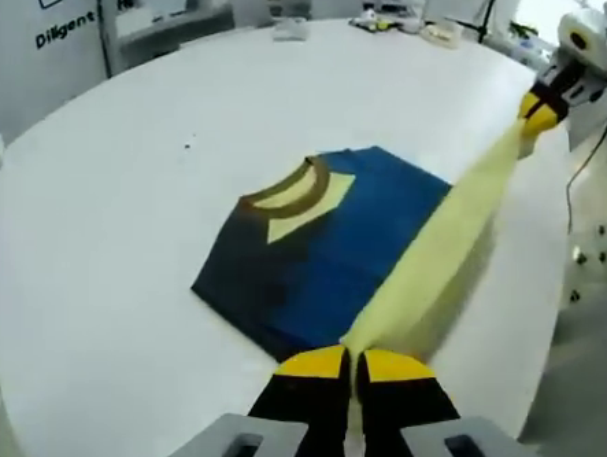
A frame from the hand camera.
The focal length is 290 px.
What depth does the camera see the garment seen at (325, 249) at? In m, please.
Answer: 0.318 m
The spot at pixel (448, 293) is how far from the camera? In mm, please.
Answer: 287 mm
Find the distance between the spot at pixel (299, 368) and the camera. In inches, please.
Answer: 3.7 in
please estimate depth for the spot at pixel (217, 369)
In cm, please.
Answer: 23.8 cm
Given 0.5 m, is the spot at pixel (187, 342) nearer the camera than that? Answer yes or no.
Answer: yes
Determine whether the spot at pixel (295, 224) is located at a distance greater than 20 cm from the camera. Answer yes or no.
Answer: yes
